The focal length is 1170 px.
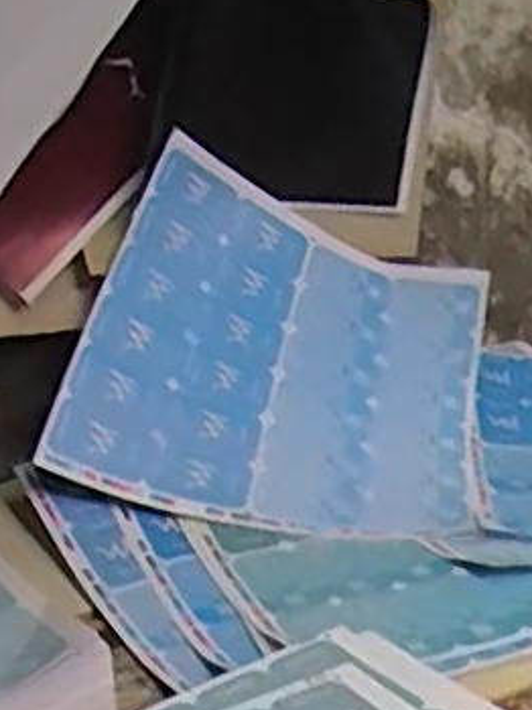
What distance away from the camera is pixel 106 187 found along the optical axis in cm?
106.9

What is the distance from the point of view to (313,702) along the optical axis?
27.81 inches

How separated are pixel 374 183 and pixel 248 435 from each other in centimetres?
31.7

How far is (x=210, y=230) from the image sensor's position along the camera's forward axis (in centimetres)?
113.8

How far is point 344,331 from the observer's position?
1.191 meters

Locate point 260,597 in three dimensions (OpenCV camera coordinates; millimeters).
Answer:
(-5, 194, 951)

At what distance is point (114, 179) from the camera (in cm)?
107.3

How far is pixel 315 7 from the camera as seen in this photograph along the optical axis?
112.4cm

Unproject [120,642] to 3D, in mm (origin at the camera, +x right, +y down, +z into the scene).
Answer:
(-110, 217, 892)

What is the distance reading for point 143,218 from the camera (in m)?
1.100

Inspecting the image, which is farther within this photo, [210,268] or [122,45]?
[210,268]

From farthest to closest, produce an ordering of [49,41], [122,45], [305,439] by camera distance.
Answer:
[305,439] > [122,45] > [49,41]

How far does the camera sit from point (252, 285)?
1.162 meters

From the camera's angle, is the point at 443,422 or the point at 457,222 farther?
the point at 457,222

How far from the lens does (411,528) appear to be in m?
1.033

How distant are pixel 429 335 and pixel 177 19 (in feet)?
1.354

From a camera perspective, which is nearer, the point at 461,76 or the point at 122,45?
the point at 122,45

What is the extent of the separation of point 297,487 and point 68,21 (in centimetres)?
45.3

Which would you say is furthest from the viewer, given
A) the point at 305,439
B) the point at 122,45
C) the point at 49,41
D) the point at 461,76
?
the point at 461,76

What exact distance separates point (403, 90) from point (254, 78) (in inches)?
6.60

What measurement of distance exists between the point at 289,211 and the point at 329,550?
1.195 ft

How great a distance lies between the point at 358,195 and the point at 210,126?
0.193 m

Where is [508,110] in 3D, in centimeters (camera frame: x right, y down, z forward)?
(26.8, -27.2, 130.2)
